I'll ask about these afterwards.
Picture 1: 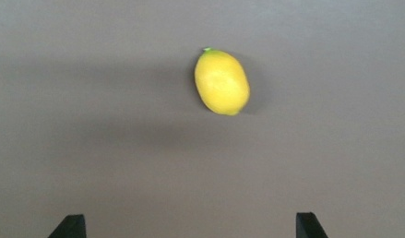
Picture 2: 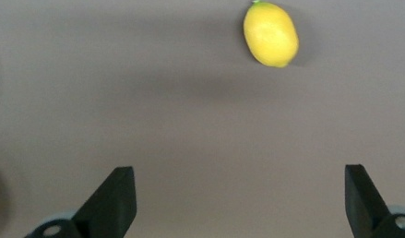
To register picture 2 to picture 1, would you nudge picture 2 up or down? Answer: down
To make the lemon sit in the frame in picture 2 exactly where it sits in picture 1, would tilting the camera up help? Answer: yes
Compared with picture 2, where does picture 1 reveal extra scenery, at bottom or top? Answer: top
